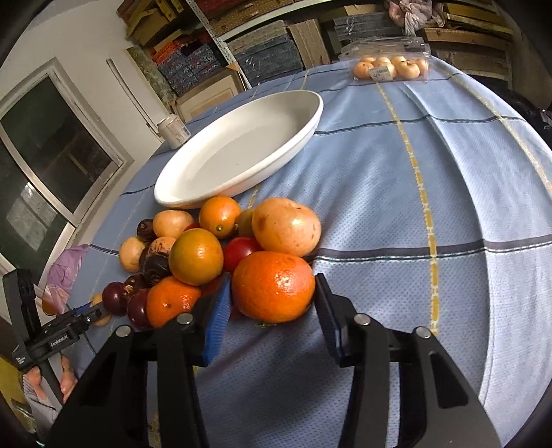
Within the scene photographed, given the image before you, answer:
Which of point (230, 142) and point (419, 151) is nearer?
point (419, 151)

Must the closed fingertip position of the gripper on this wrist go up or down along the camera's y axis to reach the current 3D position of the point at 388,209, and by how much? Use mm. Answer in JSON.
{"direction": "up", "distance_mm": 49}

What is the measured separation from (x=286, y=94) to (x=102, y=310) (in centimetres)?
40.2

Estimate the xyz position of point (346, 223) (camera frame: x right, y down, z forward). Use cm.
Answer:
(5.2, -0.3, 14.2)

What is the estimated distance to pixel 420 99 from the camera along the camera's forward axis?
7.67 inches

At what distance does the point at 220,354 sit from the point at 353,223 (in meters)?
0.129

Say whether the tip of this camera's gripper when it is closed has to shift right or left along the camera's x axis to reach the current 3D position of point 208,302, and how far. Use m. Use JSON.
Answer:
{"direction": "left", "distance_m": 0.030}

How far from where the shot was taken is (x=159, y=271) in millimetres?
150

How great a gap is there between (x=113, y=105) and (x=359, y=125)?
1.610 meters

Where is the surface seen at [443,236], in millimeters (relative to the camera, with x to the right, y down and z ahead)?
(110, 6, 104)

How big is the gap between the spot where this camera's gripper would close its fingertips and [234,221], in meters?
0.063

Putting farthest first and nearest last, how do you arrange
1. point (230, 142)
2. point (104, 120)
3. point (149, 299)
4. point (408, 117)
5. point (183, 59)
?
point (183, 59) > point (104, 120) > point (230, 142) > point (408, 117) > point (149, 299)

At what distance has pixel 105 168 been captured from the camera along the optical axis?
3.608 feet

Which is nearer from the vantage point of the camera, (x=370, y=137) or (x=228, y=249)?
(x=228, y=249)

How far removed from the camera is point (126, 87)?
3.310 ft

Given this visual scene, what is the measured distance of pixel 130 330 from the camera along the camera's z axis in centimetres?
6.3

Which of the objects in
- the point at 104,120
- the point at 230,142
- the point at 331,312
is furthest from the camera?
the point at 104,120

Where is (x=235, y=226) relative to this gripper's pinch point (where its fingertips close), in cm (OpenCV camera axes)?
(-3.0, -3.7, 3.6)

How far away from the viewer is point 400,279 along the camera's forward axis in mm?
105

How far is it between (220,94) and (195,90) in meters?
0.232

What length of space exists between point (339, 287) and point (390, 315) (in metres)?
0.035

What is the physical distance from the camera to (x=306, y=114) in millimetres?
248

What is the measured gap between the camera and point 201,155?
33.0cm

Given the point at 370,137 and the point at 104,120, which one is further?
the point at 104,120

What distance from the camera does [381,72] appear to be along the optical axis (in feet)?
0.842

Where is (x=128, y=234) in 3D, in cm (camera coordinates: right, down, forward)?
(-25.9, 1.3, 31.6)

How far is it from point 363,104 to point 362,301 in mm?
260
